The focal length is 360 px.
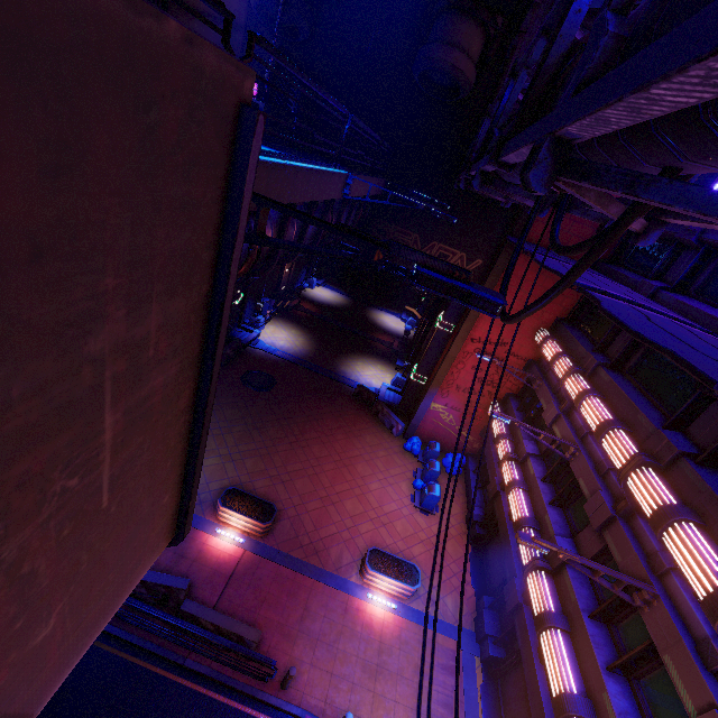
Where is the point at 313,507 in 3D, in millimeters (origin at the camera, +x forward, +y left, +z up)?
(15875, 2009, -6573)

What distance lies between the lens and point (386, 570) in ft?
45.2

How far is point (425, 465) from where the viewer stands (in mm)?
19859

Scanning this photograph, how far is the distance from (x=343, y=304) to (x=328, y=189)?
96.5 ft

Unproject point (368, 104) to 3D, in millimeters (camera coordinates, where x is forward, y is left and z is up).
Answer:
(17328, -460, 12265)

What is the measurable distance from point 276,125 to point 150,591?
1701 centimetres

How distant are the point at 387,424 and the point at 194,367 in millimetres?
21188

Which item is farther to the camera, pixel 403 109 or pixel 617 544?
pixel 403 109

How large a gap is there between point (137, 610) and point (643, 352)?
1804cm

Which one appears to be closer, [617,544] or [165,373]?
[165,373]

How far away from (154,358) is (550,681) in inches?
493

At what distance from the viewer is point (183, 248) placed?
1.30m

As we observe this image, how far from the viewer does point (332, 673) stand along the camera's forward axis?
1112 cm

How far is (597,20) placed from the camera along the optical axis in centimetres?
237

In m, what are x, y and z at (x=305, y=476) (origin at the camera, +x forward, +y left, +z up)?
(17.19, 2.55, -5.61)

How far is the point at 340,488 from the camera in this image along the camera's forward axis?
17266 millimetres

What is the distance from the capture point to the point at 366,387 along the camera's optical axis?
78.7ft

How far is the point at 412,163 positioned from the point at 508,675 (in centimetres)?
2135

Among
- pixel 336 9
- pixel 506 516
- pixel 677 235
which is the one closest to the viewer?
pixel 677 235

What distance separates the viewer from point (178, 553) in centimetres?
1251

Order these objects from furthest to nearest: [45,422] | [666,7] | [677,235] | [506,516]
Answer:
[506,516] > [677,235] > [666,7] > [45,422]

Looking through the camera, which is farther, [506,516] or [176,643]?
[506,516]

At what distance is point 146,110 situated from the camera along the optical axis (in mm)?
920
